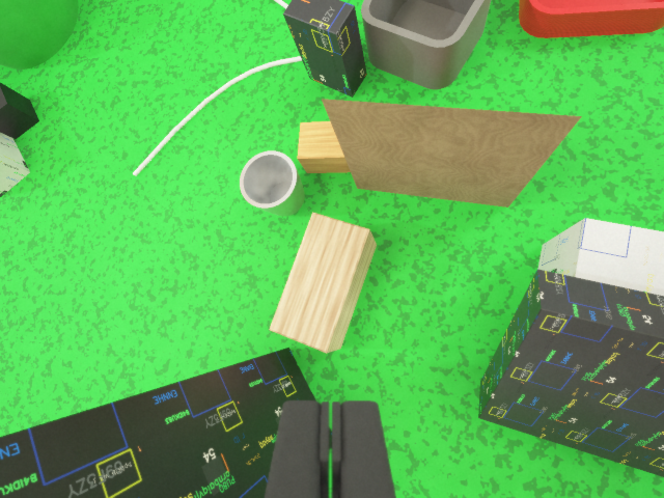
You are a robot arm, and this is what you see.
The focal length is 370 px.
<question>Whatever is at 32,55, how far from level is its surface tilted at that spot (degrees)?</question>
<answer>around 72°</answer>
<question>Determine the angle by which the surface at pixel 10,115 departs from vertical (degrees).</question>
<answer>around 0°</answer>
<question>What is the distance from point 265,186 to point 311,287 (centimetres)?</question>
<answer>around 13 cm</answer>
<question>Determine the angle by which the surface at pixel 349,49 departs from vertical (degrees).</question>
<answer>around 0°</answer>
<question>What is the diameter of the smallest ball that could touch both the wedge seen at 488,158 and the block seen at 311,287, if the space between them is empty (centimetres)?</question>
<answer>around 5 cm</answer>
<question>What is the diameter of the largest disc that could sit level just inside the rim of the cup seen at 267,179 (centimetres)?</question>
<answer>around 5 cm</answer>
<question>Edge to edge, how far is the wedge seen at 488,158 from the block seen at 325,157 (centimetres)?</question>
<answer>around 1 cm</answer>
